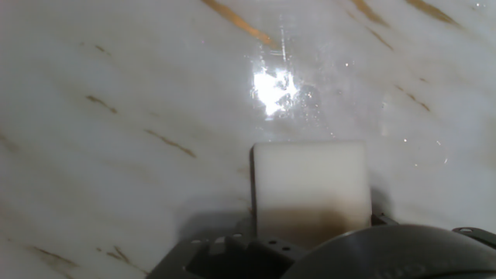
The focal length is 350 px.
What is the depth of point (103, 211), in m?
0.233
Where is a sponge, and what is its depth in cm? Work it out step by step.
Location: (312, 190)
Edge pixels: (256, 196), (369, 194)
Span in the image = √((369 - 256)² + (196 - 194)²) = 113 px
True span ≈ 6.8 cm
Distance from the camera = focal length × true span / span in the image = 350 × 6.8 / 113 = 21.1 cm
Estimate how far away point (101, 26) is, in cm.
23.7
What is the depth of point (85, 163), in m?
0.234
